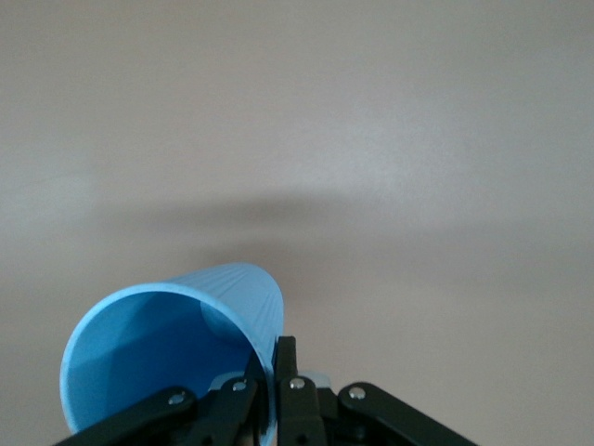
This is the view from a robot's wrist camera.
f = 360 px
the spot at (x=520, y=173)/the spot at (x=268, y=413) farther from lens = The spot at (x=520, y=173)
the spot at (x=136, y=279)/the spot at (x=303, y=400) farther from lens = The spot at (x=136, y=279)
distance between the spot at (x=489, y=247) and the spot at (x=303, y=400) = 359mm
the spot at (x=186, y=119) to the spot at (x=136, y=279) dist = 194mm
the spot at (x=247, y=254) camera distance = 411mm
lens-to-spot at (x=489, y=247) distance = 397mm
the spot at (x=186, y=119) z-depth = 398mm
